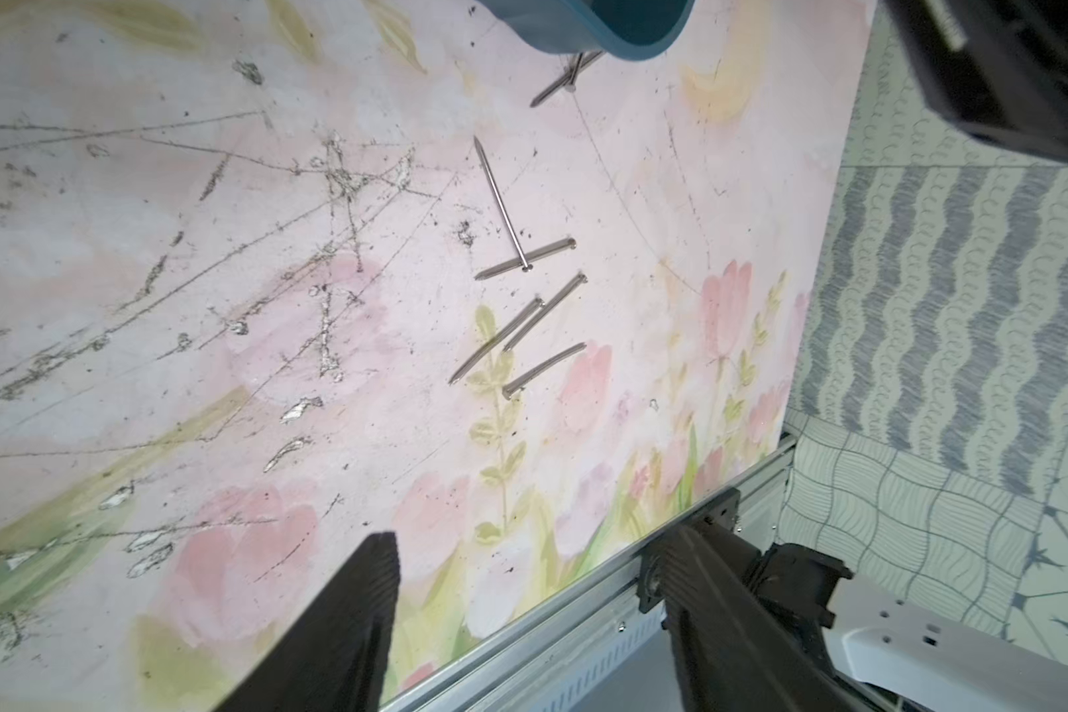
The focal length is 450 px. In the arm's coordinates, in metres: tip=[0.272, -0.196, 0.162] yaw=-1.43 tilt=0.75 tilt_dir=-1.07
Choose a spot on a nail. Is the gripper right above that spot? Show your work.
Nail: at (514, 387)
Spot straight below the gripper: (318, 367)
Error right in the image: about 0.114 m
Error up in the image: about -0.041 m
Image right, in the arm's axes = (cos(yaw), sin(yaw)) = (cos(-1.43), sin(-1.43)) = (0.140, -0.990)
Image up, in the arm's axes = (-sin(yaw), cos(yaw)) = (0.990, 0.140)
Move = error right * image right + error up * image up = 0.114 * (0.140, -0.990) + (-0.041) * (0.990, 0.140) = (-0.025, -0.119) m
New position = tip + move = (0.272, -0.196) + (-0.025, -0.119) = (0.247, -0.315) m
Distance to move = sqrt((-0.025)^2 + (-0.119)^2) = 0.122 m
Lined up (within 0.02 m)? 0.122 >= 0.02, so no
